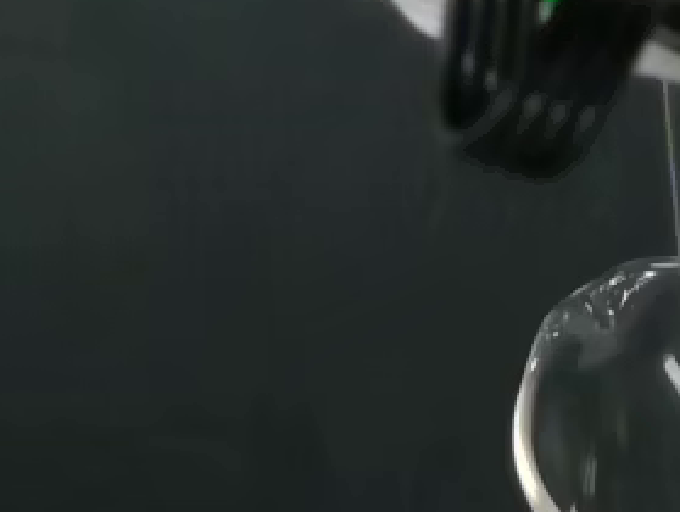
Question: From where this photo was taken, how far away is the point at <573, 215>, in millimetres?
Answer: I'd say 413 mm.

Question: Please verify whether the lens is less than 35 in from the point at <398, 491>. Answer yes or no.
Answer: Yes

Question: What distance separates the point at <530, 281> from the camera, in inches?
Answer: Depth: 15.8 in.

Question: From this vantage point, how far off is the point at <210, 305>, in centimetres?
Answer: The point at <210, 305> sits about 42.7 cm away.

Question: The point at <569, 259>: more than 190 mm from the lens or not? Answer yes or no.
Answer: Yes

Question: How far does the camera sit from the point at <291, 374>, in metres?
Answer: Looks like 0.403 m.

